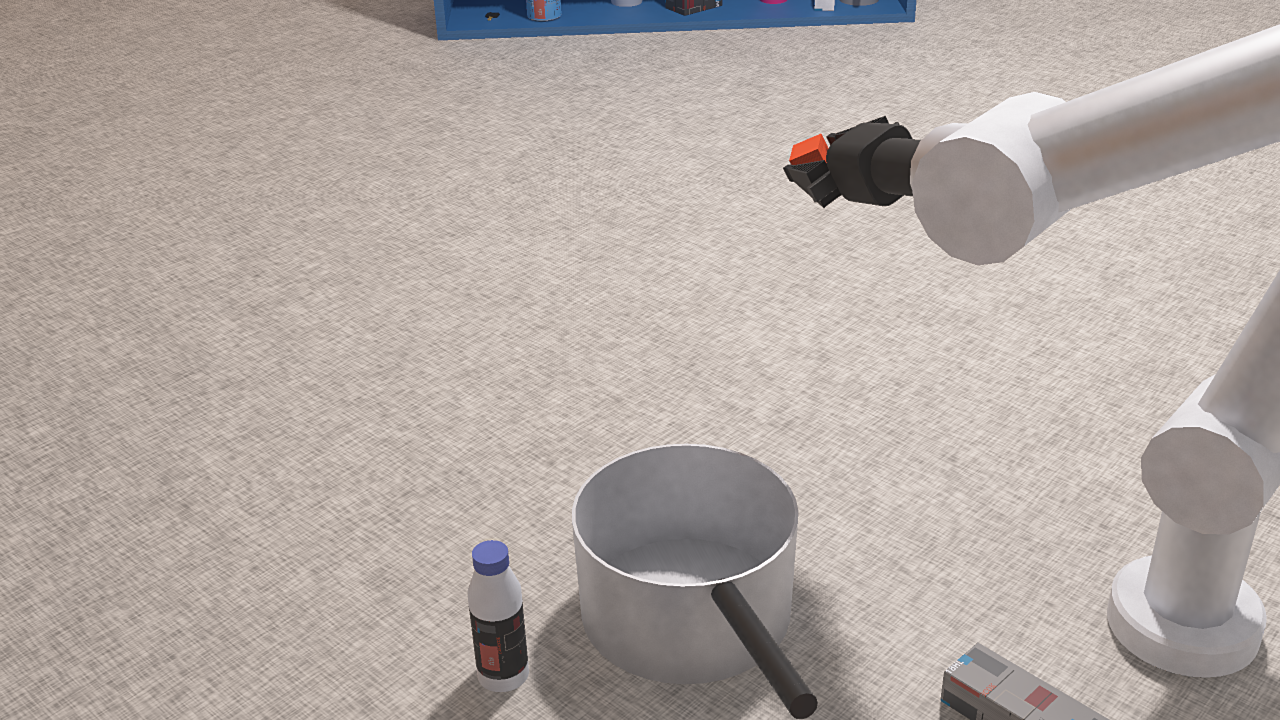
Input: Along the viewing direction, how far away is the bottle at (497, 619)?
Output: 3.8 ft
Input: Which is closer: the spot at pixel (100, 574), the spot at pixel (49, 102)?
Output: The spot at pixel (100, 574)
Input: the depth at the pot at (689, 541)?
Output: 4.4 ft
